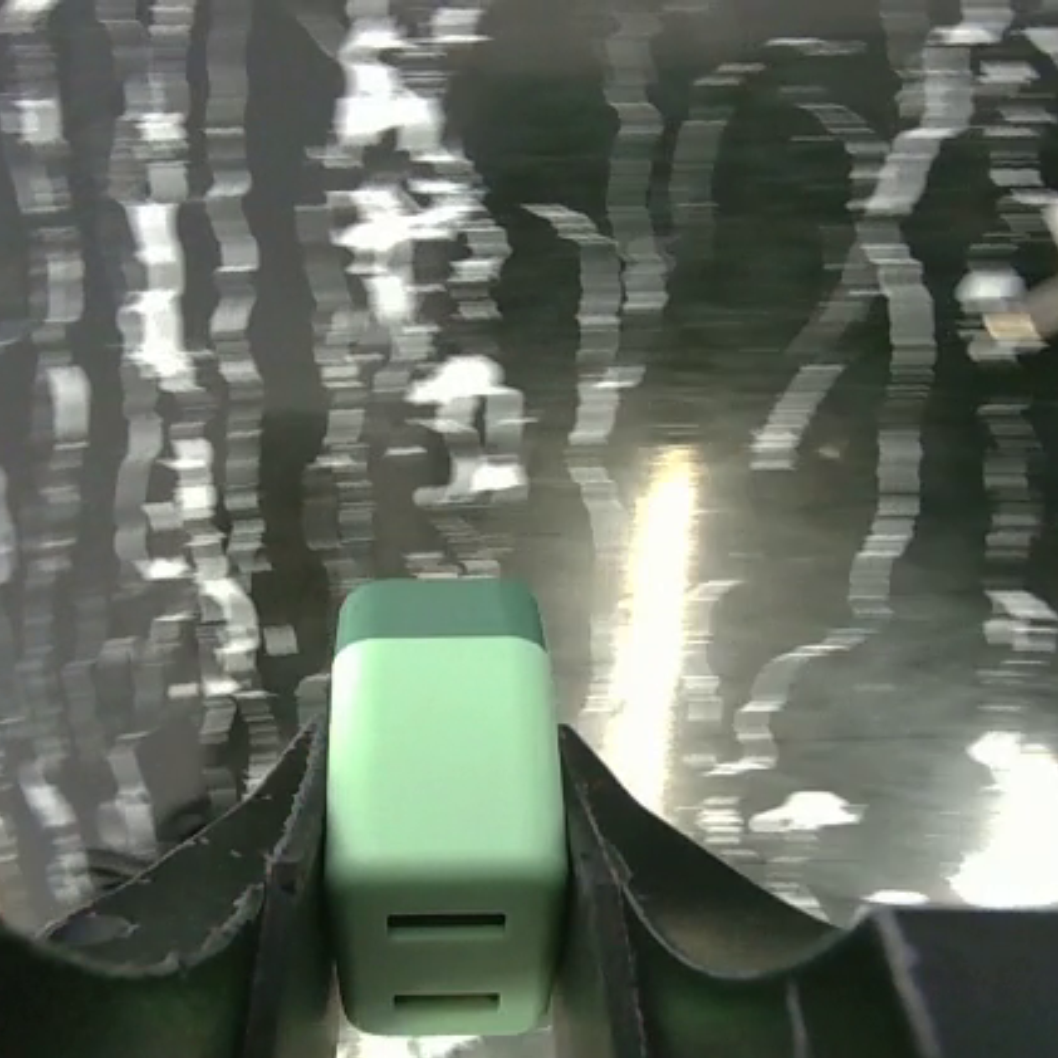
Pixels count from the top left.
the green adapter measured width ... 3 cm
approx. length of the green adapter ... 6 cm
